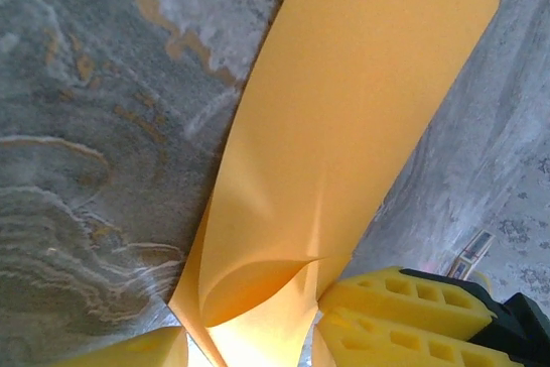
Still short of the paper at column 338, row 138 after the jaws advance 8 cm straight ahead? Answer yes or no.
no

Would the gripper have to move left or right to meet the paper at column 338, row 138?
right

